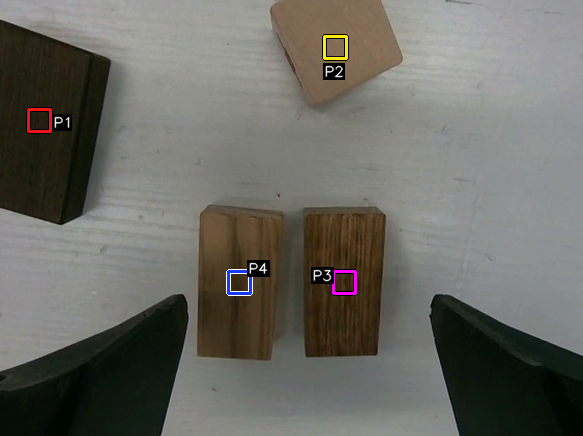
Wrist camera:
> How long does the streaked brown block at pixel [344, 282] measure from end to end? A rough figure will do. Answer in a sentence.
That's around 0.06 m.
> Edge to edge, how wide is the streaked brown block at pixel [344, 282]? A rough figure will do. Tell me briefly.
Roughly 0.03 m.
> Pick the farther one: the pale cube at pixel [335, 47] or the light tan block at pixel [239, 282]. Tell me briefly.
Probably the light tan block.
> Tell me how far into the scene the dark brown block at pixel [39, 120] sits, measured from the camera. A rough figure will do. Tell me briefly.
0.13 m or so.
